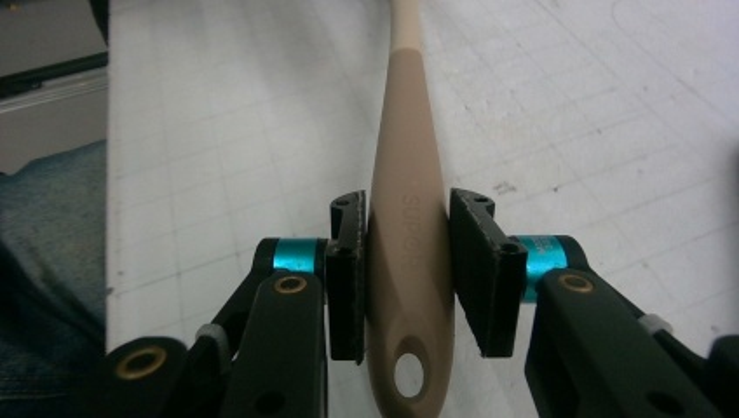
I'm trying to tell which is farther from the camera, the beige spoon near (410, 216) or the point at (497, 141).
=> The point at (497, 141).
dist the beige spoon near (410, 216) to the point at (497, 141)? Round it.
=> ~10 cm.
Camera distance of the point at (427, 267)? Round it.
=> ~8 cm.
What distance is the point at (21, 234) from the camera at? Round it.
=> ~23 cm.
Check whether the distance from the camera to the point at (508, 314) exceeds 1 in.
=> Yes.
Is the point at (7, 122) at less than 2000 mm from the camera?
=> Yes.
